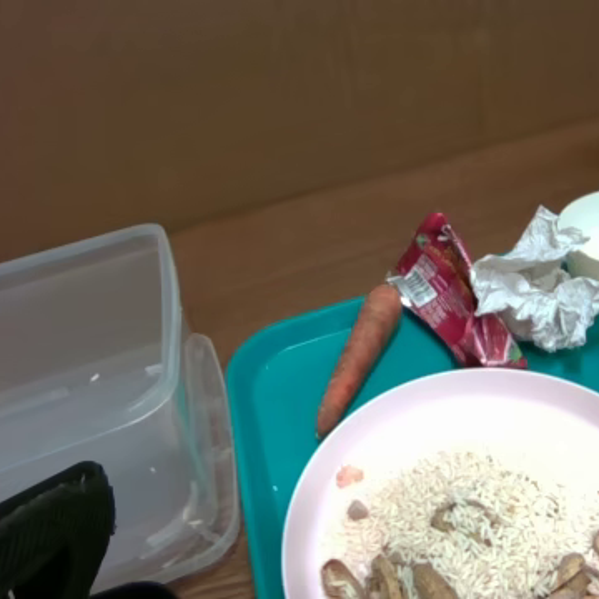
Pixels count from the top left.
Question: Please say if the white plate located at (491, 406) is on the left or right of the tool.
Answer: Right.

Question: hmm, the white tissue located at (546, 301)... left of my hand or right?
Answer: Right.

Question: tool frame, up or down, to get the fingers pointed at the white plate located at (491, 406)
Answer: Down.

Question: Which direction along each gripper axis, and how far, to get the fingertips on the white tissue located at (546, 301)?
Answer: 4.2in to the right, 2.9in down and 8.8in forward.

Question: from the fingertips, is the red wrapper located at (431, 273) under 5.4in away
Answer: No.

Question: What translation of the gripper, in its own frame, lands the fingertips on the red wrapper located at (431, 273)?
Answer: 1.7in to the right, 3.4in down and 11.8in forward.

